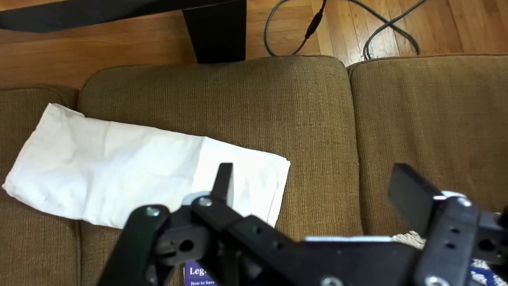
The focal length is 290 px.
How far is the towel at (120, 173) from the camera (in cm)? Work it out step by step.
Physical size ~ 45.9 cm
Endpoints: (20, 152), (280, 209)
Size in pixels = sqrt((280 - 20)**2 + (209 - 152)**2) = 266 px
Depth = focal length * physical size / size in pixels = 290 * 45.9 / 266 = 50.0 cm
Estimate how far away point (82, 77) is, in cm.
107.8
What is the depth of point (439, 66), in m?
0.594
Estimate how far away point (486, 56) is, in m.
0.603
